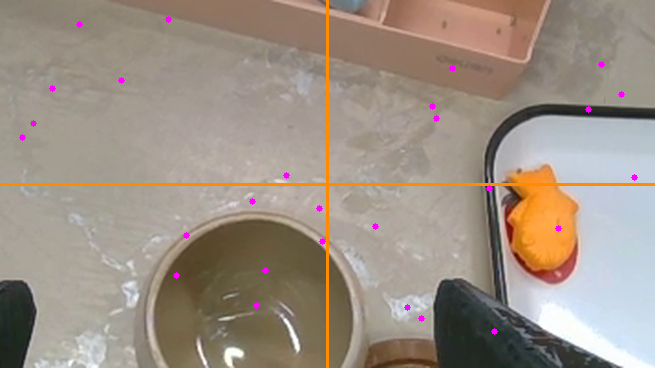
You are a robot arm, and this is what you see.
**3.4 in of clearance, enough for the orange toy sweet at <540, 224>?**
yes

